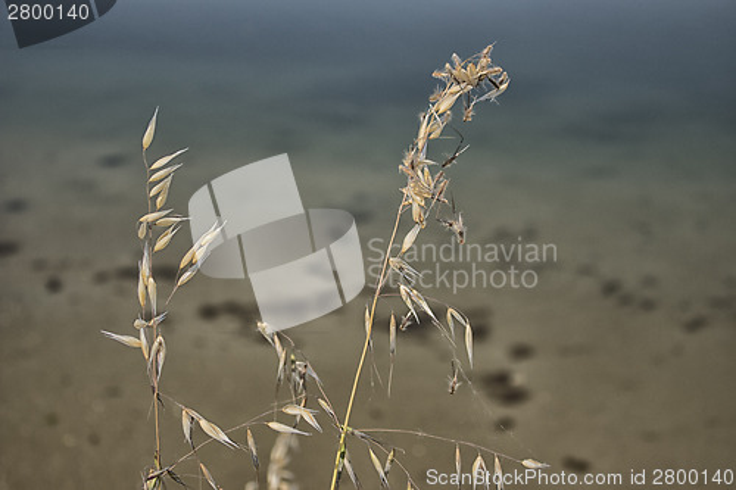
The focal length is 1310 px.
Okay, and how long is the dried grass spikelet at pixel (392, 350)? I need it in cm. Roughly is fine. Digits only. 4
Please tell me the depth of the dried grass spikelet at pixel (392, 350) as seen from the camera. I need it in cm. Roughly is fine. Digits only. 69
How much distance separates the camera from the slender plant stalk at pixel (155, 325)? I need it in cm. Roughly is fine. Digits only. 68
